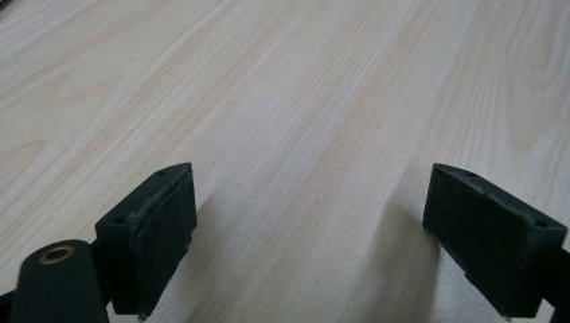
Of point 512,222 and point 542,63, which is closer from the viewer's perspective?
point 512,222

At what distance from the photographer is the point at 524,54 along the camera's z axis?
145mm

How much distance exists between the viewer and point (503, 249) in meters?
0.066

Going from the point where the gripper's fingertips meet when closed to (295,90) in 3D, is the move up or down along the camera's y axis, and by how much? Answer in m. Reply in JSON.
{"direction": "up", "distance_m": 0.040}

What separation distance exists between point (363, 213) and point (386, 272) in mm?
21

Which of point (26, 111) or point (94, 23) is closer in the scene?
point (26, 111)

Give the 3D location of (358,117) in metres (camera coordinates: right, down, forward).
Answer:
(0.032, -0.019, 0.127)

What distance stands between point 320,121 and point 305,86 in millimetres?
20

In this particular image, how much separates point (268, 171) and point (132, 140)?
5.8 centimetres

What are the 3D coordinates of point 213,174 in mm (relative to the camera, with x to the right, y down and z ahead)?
(-28, 5, 114)

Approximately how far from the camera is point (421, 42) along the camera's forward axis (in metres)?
0.149

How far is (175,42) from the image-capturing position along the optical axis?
5.81 inches

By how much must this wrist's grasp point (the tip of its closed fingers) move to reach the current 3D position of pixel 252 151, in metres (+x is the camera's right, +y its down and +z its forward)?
(-0.023, -0.012, 0.005)

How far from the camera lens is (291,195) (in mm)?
110

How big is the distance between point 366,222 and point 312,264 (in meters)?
0.025

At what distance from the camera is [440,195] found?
0.085 meters

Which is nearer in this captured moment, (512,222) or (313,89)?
(512,222)

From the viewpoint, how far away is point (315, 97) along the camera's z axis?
0.132 metres

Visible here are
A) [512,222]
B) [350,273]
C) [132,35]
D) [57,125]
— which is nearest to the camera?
[512,222]

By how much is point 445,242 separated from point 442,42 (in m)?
0.112

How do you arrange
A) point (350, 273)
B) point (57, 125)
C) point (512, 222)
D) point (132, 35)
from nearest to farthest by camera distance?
point (512, 222)
point (350, 273)
point (57, 125)
point (132, 35)

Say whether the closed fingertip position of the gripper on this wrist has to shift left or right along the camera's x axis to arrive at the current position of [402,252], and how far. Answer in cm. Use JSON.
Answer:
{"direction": "right", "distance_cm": 3.1}

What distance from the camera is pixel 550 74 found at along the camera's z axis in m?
0.139

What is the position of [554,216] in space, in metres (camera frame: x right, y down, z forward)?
(0.100, 0.020, 0.107)

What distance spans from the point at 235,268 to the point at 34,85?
0.417 feet

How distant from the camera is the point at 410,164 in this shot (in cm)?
11.6

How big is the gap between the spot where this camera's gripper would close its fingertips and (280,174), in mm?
12
